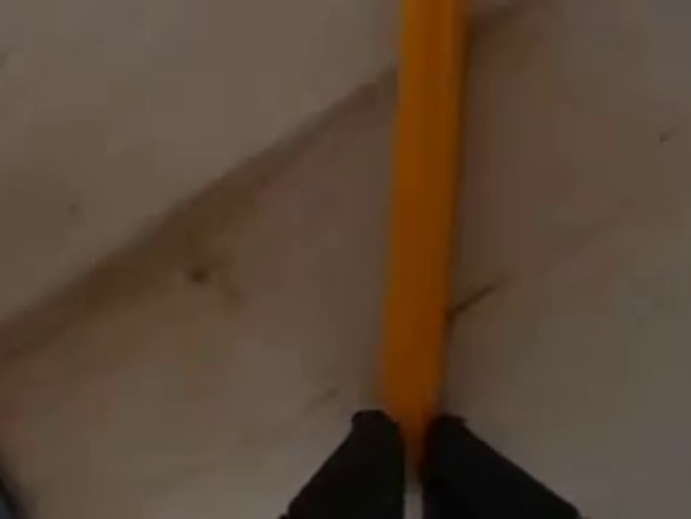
distance from the spot at (515, 59) to the orange pencil @ (423, 146): 1.6 cm.
distance from the spot at (265, 345) to the spot at (362, 100): 3.7 cm.
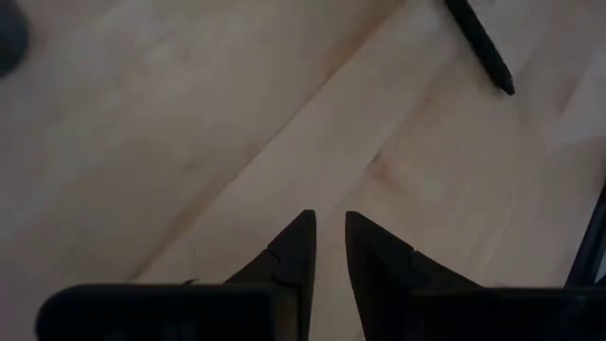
distance from the pen @ (480, 43) to the spot at (446, 133): 7.2 cm.
distance from the spot at (248, 22) to the spot at (465, 121): 14.3 cm.
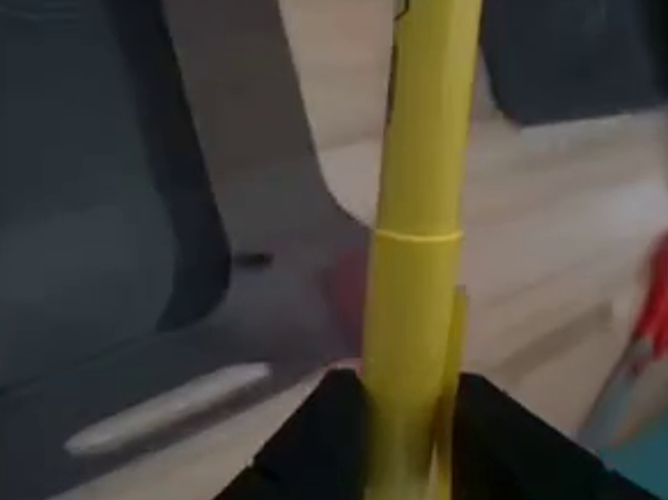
distance from the dark bin @ (175, 136) to the spot at (533, 106): 18.2 cm.
distance from the spot at (81, 258) to the spot at (444, 377): 17.0 cm.
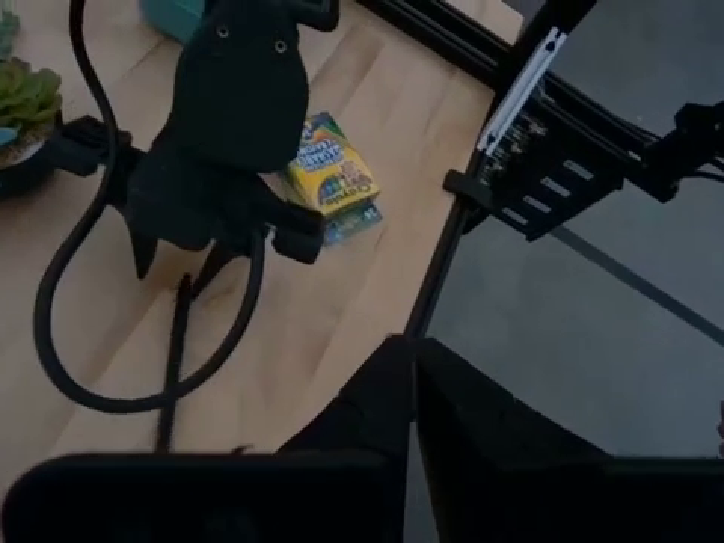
distance from the spot at (500, 349) to the crayon box @ (326, 169): 124.8 cm.
distance from the spot at (248, 269) to the spot at (435, 175): 23.5 cm.
